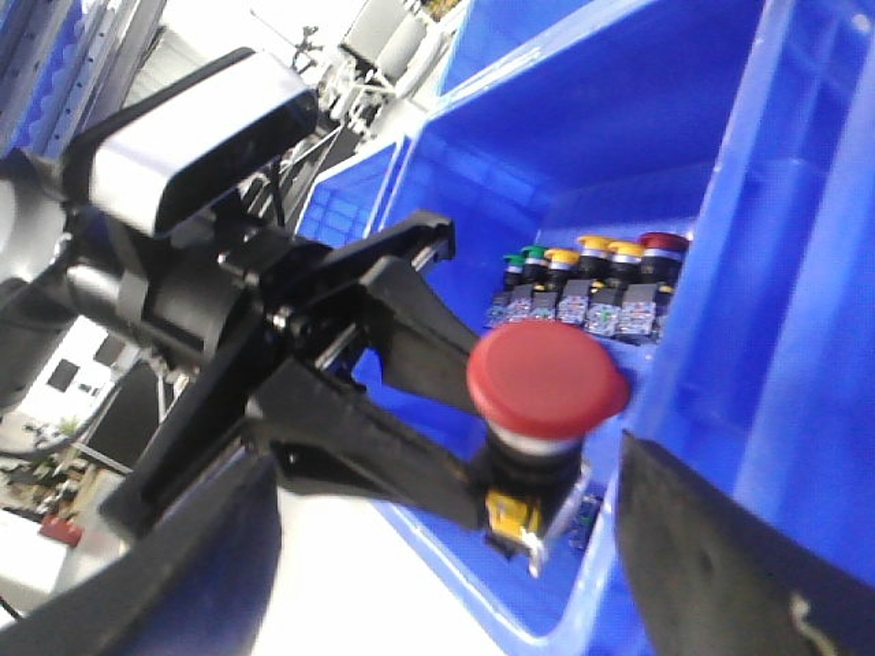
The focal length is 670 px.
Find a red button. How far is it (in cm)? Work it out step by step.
Position in the image: (544, 381)
Edge pixels: (468, 380), (625, 380)
Apparent span = 625 - 468 = 157 px
Actual span ≈ 4.1 cm
Depth = focal length * actual span / apparent span = 670 * 4.1 / 157 = 17.5 cm
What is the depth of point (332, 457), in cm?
21.5
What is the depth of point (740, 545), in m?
0.079
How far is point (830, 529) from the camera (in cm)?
20.0
